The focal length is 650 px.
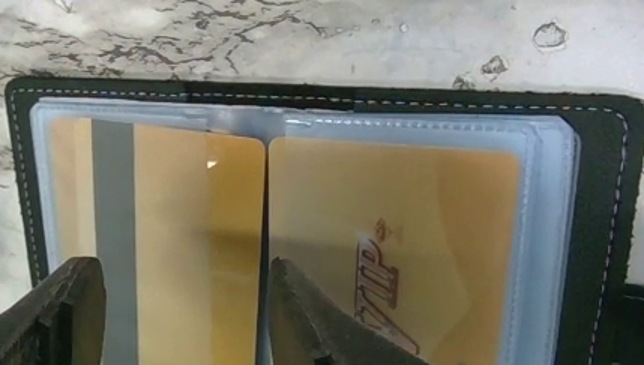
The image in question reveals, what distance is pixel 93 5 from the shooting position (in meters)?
0.167

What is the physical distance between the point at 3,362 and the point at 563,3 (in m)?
0.124

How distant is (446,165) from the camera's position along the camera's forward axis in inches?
5.70

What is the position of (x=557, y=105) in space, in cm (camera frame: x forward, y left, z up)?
(14.6, -4.8, 1.6)

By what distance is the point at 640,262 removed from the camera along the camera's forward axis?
151 mm

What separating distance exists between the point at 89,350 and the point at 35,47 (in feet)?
0.312

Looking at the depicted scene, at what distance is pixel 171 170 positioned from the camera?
0.155m

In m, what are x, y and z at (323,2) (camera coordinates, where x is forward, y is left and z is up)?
(0.152, 0.000, 0.041)

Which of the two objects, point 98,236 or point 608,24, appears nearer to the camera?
point 608,24

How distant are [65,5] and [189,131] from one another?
56mm

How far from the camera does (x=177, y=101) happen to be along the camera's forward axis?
0.163 m

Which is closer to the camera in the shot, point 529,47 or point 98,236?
point 529,47

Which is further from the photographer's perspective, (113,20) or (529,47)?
(113,20)

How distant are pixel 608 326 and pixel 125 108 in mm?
123

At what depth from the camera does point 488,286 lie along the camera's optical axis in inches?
6.03

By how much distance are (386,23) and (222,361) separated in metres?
0.095

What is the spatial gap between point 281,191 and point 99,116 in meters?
0.052

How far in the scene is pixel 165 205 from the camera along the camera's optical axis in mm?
159

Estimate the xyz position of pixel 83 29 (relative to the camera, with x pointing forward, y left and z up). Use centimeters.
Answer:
(17.0, 6.5, 4.2)

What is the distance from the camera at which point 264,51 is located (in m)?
0.159

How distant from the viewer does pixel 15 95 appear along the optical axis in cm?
18.0
